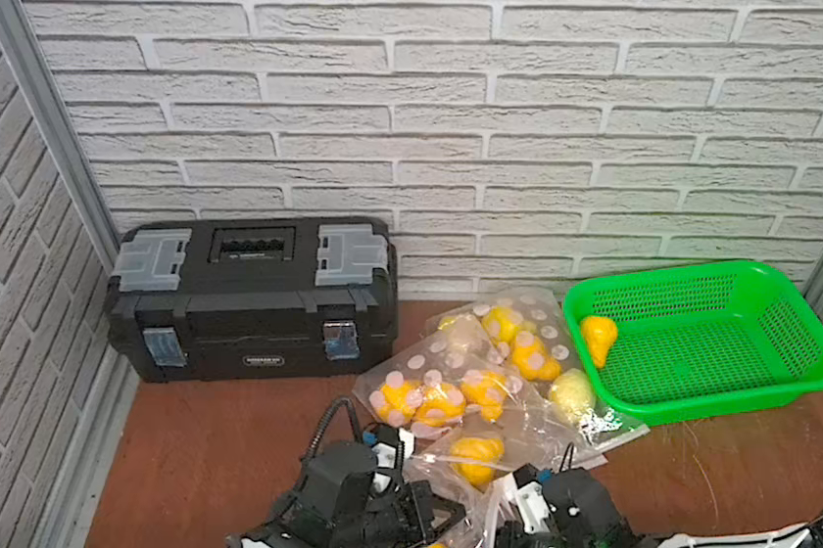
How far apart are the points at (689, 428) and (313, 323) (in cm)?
57.7
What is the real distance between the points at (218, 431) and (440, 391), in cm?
34.5
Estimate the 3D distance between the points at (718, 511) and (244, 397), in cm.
71.5
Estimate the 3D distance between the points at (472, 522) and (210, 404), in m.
0.47
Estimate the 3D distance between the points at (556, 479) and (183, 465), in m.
0.55
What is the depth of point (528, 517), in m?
0.83
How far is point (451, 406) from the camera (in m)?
1.00
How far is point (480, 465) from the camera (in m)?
0.92
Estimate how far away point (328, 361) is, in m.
1.06
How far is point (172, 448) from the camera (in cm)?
104.3
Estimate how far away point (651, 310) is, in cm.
117.8
